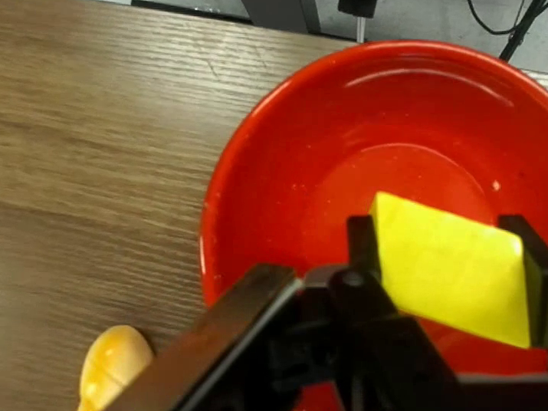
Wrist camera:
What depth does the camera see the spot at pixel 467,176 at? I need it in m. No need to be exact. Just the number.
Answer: 0.26
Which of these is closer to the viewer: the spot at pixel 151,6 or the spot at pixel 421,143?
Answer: spot at pixel 421,143
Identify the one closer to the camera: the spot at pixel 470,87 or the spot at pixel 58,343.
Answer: spot at pixel 470,87
